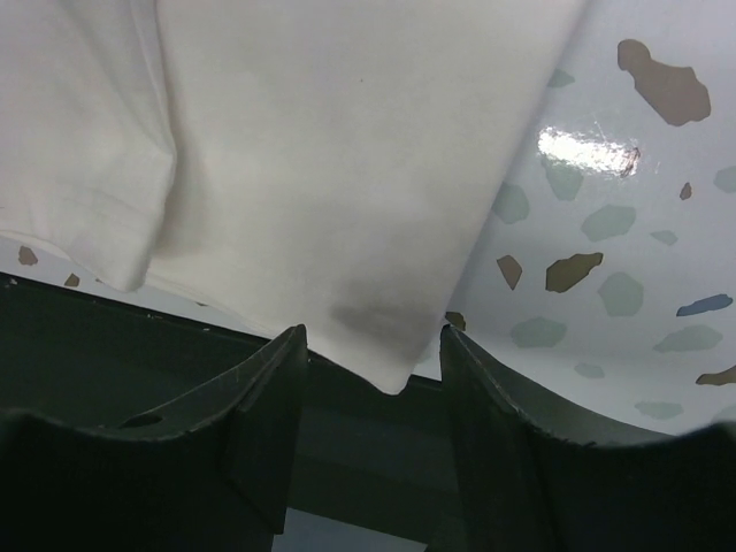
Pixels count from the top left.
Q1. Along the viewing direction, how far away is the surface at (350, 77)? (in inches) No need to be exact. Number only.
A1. 5

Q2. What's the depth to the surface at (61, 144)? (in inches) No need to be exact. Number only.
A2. 6

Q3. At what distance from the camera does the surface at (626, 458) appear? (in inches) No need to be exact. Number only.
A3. 2

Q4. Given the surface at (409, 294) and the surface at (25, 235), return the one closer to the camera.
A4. surface at (409, 294)

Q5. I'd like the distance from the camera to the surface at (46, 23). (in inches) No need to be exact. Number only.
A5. 5

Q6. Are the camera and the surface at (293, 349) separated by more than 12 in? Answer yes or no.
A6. no

